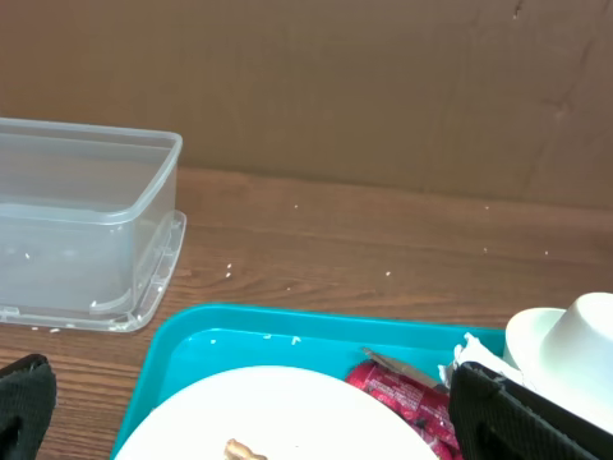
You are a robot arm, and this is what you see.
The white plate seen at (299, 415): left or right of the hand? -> right
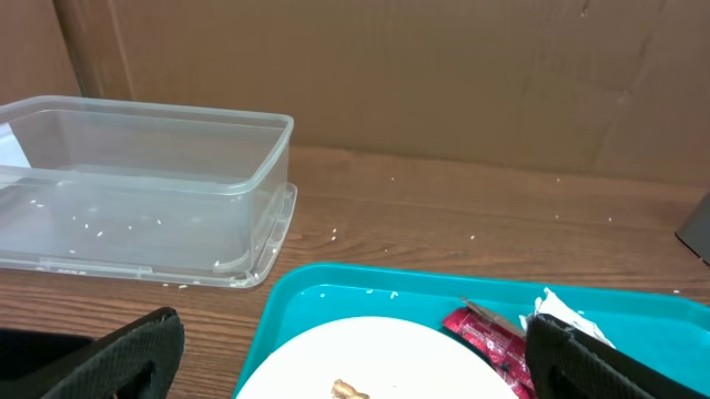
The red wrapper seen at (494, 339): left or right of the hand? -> right
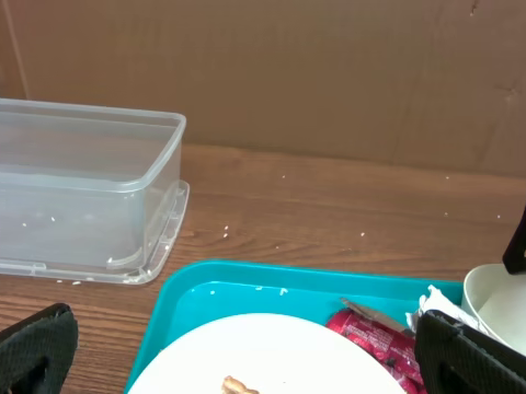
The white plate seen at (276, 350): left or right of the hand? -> right
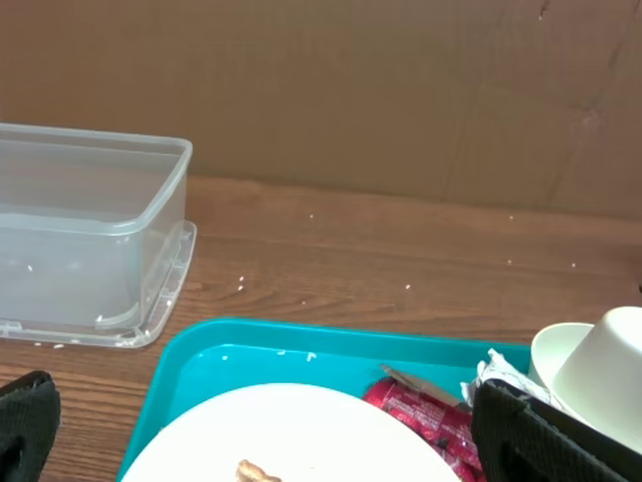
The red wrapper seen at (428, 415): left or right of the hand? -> right
